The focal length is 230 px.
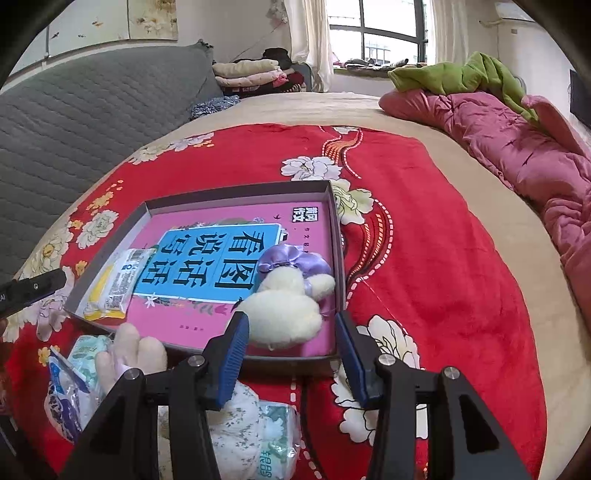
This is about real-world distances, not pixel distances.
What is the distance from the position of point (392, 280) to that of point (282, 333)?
4.95 inches

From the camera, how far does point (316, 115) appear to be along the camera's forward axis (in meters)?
0.71

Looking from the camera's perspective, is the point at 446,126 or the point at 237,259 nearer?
the point at 237,259

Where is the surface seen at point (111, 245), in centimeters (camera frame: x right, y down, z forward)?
(-26.1, -1.9, 24.8)

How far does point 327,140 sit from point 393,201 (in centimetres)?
24.6

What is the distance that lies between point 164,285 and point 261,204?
0.550ft

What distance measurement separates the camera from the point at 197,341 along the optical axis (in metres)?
0.17

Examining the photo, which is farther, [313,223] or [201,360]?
[313,223]

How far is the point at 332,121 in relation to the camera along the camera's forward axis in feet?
2.09

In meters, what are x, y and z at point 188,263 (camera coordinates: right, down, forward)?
(-0.116, 0.006, 0.233)

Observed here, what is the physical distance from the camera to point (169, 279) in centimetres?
21.8

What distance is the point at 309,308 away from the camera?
0.442 ft

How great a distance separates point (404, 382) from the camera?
0.06 meters

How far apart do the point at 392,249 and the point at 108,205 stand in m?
0.53

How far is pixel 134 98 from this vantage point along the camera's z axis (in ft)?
2.03

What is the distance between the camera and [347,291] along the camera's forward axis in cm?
18.5

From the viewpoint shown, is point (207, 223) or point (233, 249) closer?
point (233, 249)

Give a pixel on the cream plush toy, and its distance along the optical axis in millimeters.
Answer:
(286,307), 135 millimeters
